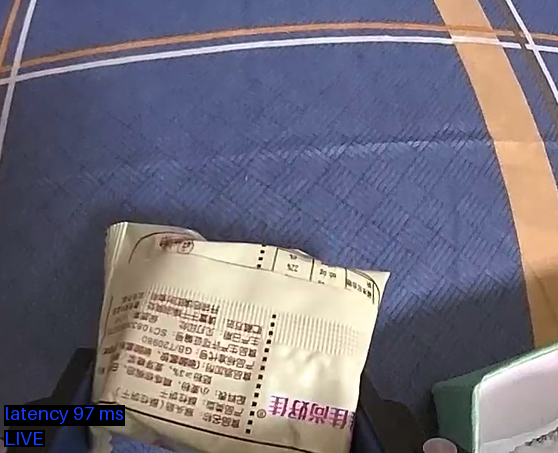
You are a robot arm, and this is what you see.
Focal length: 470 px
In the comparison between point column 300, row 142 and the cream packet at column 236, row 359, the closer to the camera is the cream packet at column 236, row 359.
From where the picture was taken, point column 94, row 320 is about 13.8 cm away.
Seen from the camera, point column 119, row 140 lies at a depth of 16.1 cm.
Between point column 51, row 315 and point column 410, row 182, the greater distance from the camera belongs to point column 410, row 182.
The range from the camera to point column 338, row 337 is 9.9 cm.
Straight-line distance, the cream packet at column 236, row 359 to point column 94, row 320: 6.4 cm.
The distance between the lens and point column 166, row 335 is 9.9 cm.
